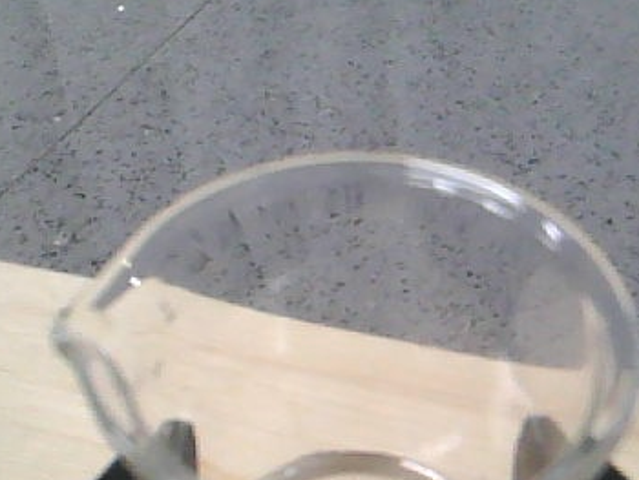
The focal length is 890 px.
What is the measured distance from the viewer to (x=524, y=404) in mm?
96

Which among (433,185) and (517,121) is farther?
(517,121)

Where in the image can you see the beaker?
(351,373)

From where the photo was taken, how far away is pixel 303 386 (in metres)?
0.11

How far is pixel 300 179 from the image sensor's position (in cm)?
8.7

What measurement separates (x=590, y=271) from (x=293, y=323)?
0.04 metres

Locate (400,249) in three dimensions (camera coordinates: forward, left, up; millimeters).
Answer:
(102, -9, -1)

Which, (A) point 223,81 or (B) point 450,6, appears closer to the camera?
(A) point 223,81

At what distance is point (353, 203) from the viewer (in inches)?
3.60

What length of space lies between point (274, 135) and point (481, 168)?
75mm

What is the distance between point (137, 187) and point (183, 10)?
14.4 cm

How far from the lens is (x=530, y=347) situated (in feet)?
0.31

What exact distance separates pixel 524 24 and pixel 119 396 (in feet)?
1.12

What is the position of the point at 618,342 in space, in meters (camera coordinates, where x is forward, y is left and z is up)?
(0.085, -0.029, -0.010)

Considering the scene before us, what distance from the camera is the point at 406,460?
3.95 inches

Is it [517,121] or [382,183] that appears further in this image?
[517,121]

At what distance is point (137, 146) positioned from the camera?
0.32m

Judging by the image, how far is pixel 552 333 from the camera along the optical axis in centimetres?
9.2
